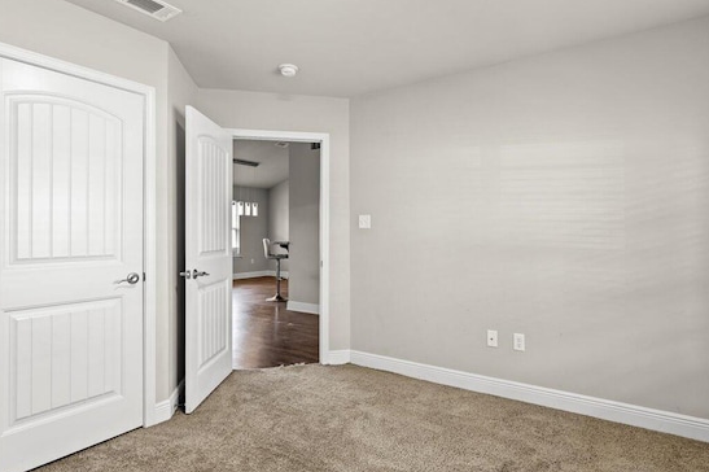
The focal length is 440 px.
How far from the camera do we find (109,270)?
2.57 metres

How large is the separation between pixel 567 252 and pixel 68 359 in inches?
119

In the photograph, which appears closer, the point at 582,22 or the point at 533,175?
the point at 582,22

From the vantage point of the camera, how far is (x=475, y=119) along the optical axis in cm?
330

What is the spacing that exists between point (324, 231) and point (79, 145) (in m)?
2.01

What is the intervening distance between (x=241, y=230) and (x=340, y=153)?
27.9ft

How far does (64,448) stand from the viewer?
2385 mm

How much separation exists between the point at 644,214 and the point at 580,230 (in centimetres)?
38

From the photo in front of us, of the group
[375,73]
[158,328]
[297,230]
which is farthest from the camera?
[297,230]

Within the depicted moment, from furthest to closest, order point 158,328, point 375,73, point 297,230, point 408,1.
point 297,230 > point 375,73 > point 158,328 > point 408,1

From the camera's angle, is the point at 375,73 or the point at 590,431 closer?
the point at 590,431

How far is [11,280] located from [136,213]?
703mm

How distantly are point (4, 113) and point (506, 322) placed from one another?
316 centimetres

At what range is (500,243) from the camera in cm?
317

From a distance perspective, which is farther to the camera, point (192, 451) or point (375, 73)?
point (375, 73)

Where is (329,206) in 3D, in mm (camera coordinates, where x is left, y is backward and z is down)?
(216, -3994, -263)

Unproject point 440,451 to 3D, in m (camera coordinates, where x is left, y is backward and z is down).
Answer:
(-0.46, -2.35, 1.16)

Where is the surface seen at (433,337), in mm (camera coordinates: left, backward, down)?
(-640, -3515, 817)

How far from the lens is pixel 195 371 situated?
9.74 feet

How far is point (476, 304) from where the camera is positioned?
330cm

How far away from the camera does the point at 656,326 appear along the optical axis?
2.56 meters

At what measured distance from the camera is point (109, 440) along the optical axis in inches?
101

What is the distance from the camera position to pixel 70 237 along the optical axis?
7.91 ft
